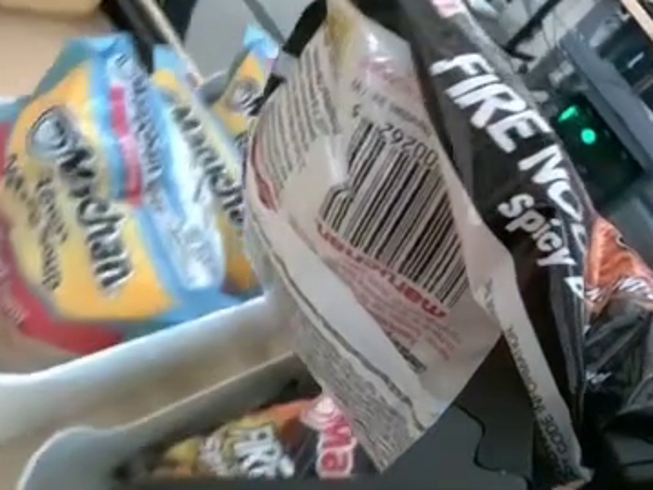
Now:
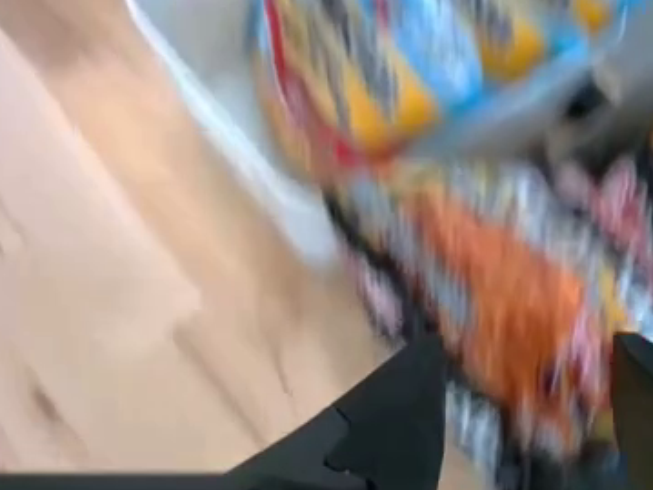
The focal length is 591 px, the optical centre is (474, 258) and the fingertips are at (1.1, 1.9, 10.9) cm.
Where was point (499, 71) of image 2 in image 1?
[240, 272]
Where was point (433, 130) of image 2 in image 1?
[157, 313]
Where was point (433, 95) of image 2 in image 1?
[169, 277]
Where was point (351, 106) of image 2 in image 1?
[65, 272]
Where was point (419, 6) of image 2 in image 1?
[176, 187]
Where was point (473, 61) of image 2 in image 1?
[218, 253]
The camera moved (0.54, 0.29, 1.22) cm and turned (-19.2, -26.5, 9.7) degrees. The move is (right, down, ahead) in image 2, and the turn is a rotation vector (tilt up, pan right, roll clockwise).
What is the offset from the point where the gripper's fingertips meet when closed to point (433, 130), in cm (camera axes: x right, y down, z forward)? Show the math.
Match in image 1: (157, 313)
Lens distortion: small, but there's too little parallax to triangulate reliably
Depth: about 22.7 cm
Right of the camera = (x - centre x) * depth / focal length = (433 - 474) * 22.7 / 591 = -1.6 cm
Down from the camera = (y - centre y) * depth / focal length = (130 - 258) * 22.7 / 591 = -4.9 cm
From the fingertips = (right, down, depth) - fingertips = (-1.6, -4.9, 22.7) - (1.1, 1.9, 10.9) = (-2.7, -6.8, 11.8) cm
Is that point where the fingertips would close? no
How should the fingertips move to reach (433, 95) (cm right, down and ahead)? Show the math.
Match in image 1: (169, 277)
Lens distortion: small, but there's too little parallax to triangulate reliably
Depth: about 21.2 cm
Right of the camera = (x - centre x) * depth / focal length = (433 - 474) * 21.2 / 591 = -1.5 cm
Down from the camera = (y - centre y) * depth / focal length = (95 - 258) * 21.2 / 591 = -5.8 cm
From the fingertips = (right, down, depth) - fingertips = (-1.5, -5.8, 21.2) - (1.1, 1.9, 10.9) = (-2.6, -7.7, 10.3) cm
Is that point where the fingertips would close? no
